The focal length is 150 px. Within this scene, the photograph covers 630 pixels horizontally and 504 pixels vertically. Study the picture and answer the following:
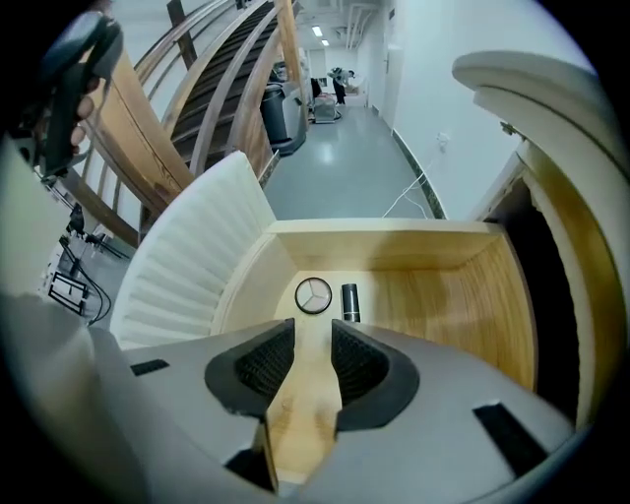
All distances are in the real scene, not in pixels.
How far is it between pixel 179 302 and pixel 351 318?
17.7 cm

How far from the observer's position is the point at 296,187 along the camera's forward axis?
3.799 ft

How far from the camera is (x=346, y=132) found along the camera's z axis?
169.2 centimetres

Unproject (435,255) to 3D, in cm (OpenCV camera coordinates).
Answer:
(15.2, 0.8, 15.6)

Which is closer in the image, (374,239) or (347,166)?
(374,239)

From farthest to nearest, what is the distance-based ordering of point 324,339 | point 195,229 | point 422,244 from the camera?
1. point 324,339
2. point 422,244
3. point 195,229

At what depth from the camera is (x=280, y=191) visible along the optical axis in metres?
1.15

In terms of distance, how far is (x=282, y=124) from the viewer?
3.860 ft

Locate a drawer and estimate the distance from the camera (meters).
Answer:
(394, 241), 0.139 meters

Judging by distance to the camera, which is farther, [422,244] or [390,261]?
[390,261]

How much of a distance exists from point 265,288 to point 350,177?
124.1 centimetres

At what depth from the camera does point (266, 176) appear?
1.19m

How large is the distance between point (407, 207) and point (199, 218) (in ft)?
3.73

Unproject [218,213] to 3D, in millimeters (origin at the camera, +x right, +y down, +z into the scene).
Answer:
(-67, -25, 92)

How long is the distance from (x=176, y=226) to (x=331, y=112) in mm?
2721

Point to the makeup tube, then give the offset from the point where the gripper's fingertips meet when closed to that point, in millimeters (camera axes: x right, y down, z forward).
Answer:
[349,302], offset (54, 17, 78)

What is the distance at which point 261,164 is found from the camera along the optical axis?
1100 mm

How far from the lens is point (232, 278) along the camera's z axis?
0.398 ft

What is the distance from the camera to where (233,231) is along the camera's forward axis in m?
0.11
